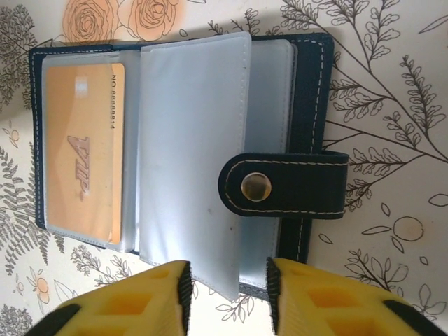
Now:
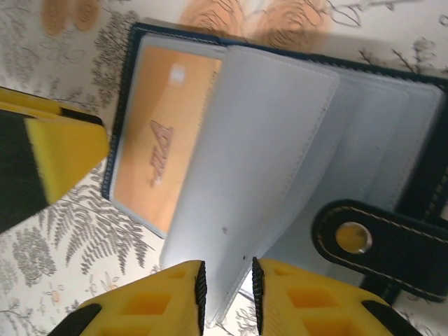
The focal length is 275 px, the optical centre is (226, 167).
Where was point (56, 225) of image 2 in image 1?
out of view
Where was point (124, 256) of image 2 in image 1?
[46, 246]
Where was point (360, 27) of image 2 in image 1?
[206, 3]
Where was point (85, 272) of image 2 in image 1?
[10, 273]
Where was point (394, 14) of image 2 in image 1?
out of view
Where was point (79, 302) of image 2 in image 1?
[7, 306]
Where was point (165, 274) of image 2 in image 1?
on the gripper
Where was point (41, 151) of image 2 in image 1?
out of view
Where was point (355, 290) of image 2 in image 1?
on the gripper
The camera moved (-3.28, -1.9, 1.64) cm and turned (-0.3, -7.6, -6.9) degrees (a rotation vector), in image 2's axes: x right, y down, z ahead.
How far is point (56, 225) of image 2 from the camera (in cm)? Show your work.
Same point in image 1: out of view, so can't triangulate
Estimated depth ≈ 21.4 cm
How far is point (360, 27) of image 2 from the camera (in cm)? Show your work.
Same point in image 1: (206, 3)
Lens distortion: small
With the camera's turn undone = (206, 3) rotated by (0.3, 7.6, 6.9) degrees = (263, 1)
Shift in x = 263 - 360 = -97 px
Pixels from centre = 263 - 226 = 37 px
Depth = (focal length · move right - pixels from centre · move ahead) / shift = (275 · (-3.28) - 37 · 1.64) / (-97) = (-902 - 60.68) / (-97) = -962.68 / (-97) = 9.9 cm
